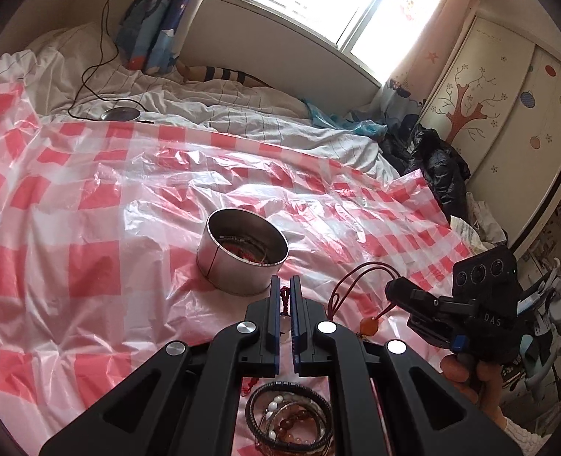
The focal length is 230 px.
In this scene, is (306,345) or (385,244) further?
(385,244)

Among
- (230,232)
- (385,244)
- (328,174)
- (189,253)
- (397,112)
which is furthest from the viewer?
(397,112)

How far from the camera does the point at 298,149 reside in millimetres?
690

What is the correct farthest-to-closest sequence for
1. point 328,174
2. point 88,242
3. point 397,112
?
point 397,112, point 328,174, point 88,242

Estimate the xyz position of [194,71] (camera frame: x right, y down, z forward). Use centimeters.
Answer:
(-33.4, -60.3, 68.2)

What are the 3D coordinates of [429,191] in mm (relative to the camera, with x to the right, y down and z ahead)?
(569, -136, 728)

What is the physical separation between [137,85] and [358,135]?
0.93 meters

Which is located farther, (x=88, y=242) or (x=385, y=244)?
(x=385, y=244)

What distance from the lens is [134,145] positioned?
0.32m

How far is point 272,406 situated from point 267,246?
0.19 meters

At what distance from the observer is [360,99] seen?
3.884 feet

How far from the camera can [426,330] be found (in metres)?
0.18

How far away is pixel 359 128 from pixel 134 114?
1.00 meters

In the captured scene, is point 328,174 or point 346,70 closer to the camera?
point 328,174

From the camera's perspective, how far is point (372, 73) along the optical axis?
108.4 centimetres

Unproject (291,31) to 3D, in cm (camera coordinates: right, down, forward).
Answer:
(5.1, -92.3, 77.4)

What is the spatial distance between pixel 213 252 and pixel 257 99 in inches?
29.82

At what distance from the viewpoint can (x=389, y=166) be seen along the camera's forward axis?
3.022ft

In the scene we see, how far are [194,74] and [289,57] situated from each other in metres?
0.48

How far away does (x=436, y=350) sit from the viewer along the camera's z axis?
10.51 inches

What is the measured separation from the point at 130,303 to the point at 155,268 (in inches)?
1.75

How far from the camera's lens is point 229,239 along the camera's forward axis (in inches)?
11.22

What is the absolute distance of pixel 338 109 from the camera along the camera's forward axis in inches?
46.92
